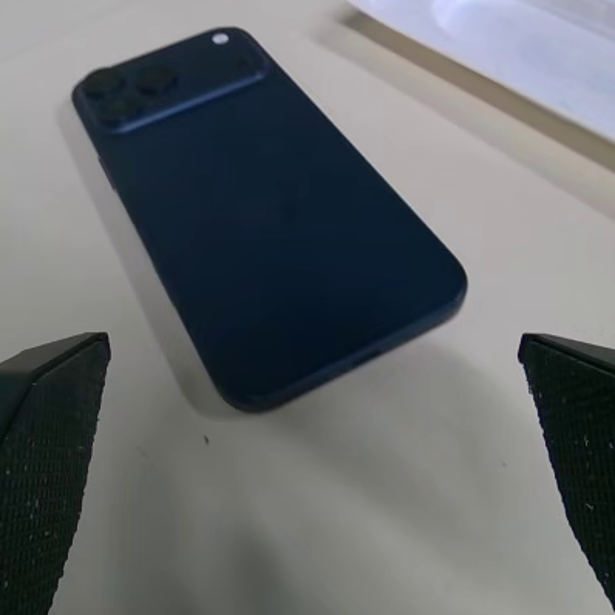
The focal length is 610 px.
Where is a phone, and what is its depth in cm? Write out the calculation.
Position in the image: (261, 221)
Edges: (150, 257), (356, 151)
Size in the image = √((356 - 150)² + (257 - 151)²) = 232 px
True size ≈ 7.2 cm
Distance = focal length · true size / size in the image = 610 · 7.2 / 232 = 18.9 cm
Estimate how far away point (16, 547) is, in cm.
6.6
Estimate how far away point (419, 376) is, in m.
0.15
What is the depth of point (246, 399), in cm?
14.5
